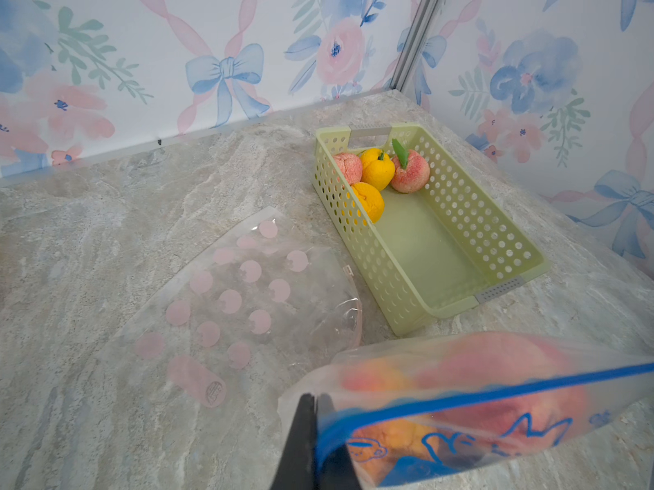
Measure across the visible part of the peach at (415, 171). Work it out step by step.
True size ≈ 5.5 cm
Opposite edges: (395, 170), (429, 172)
Size in the image = √((429 − 395)² + (172 − 170)²) = 34 px
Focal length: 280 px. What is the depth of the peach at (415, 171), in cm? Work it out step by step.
Depth = focal length × true size / size in the image = 280 × 5.5 / 34 = 45.3 cm
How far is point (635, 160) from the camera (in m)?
0.501
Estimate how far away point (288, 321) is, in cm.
31.9
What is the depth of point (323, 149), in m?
0.383
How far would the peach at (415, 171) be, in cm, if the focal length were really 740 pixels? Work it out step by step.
Depth = focal length × true size / size in the image = 740 × 5.5 / 34 = 119.7 cm
